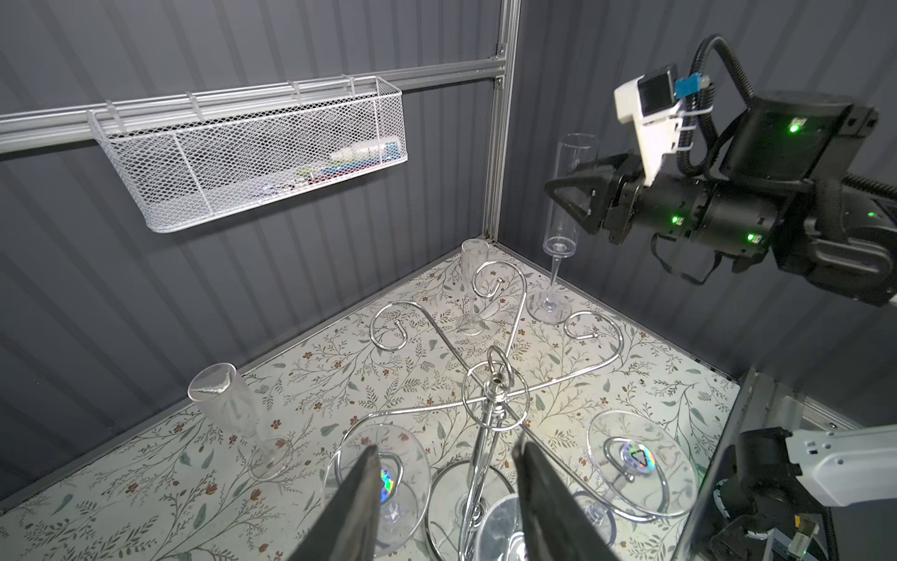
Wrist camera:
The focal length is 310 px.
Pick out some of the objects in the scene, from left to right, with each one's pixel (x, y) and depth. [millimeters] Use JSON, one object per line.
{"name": "white wire mesh basket", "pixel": [180, 175], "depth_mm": 380}
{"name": "clear wine glass", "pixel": [218, 391], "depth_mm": 396}
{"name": "clear wine glass", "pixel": [405, 474], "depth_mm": 211}
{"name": "clear wine glass", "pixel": [474, 252], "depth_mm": 900}

